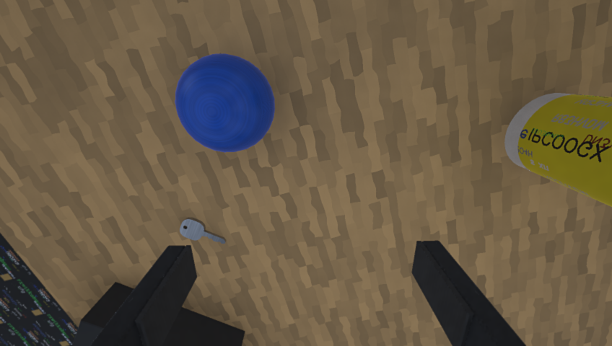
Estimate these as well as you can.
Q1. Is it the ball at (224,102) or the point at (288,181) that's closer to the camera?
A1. Pretty sure it's the ball at (224,102).

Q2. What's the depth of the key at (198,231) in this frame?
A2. 25.2 cm or so.

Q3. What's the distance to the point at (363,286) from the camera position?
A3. It's 28.2 cm away.

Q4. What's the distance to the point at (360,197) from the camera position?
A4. Roughly 24.3 cm.

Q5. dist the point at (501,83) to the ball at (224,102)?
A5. Around 21.1 cm.

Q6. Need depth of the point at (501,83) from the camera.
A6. It's about 20.7 cm away.

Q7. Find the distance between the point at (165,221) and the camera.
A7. Approximately 25.2 cm.

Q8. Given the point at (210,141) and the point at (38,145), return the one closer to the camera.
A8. Should be the point at (210,141).

